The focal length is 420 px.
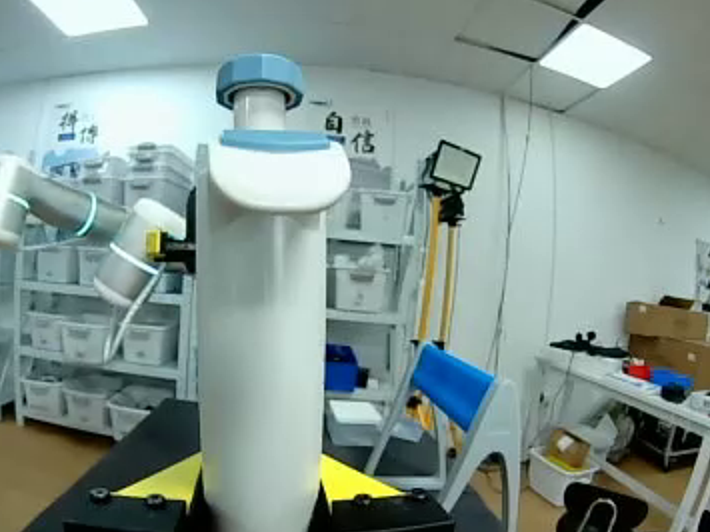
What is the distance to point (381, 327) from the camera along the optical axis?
8.985 ft

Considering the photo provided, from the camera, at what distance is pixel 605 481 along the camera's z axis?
2178mm

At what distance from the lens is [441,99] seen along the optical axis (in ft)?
9.530

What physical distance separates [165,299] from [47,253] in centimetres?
86.4

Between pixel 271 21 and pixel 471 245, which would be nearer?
pixel 271 21

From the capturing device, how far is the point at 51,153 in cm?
250.0

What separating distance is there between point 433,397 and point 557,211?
2903 millimetres

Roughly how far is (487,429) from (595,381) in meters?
2.053

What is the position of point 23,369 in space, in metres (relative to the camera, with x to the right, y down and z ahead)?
(-2.106, 0.638, 2.035)

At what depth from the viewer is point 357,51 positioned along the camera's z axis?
2.581m

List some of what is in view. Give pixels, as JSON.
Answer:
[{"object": "upright pipette", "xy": [265, 321]}]

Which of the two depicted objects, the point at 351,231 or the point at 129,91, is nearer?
the point at 351,231

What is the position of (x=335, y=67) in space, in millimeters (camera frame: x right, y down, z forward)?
(-84, -1432, 2812)

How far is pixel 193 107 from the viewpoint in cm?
267.4

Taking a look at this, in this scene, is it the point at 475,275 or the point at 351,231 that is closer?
the point at 351,231

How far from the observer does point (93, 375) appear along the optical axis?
224.7 cm

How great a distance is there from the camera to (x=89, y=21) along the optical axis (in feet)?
6.199

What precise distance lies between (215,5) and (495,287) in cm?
253.1
